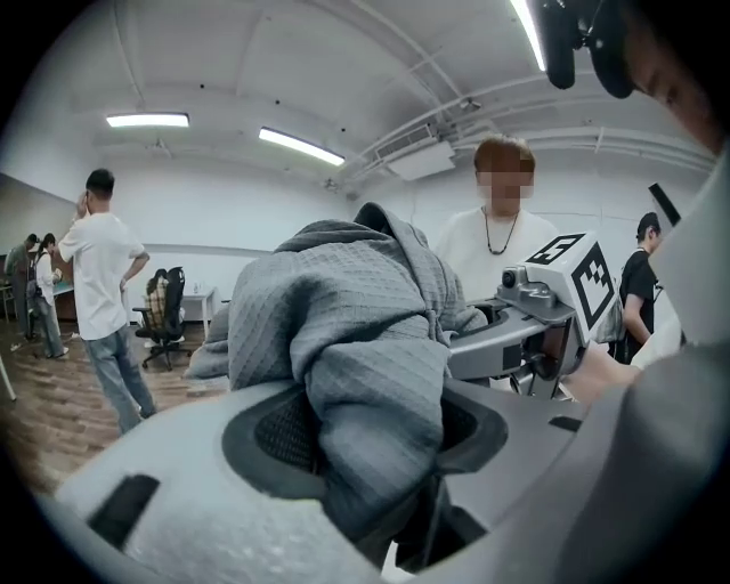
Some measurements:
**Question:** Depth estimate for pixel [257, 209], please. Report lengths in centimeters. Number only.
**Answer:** 275

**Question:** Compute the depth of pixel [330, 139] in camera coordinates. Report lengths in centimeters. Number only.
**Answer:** 215

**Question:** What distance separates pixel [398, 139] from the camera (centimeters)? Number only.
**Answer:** 176

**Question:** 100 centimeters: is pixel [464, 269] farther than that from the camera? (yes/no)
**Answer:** no

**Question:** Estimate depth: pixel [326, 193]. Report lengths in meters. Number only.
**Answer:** 3.55

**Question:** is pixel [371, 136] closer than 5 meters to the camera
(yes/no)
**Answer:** yes

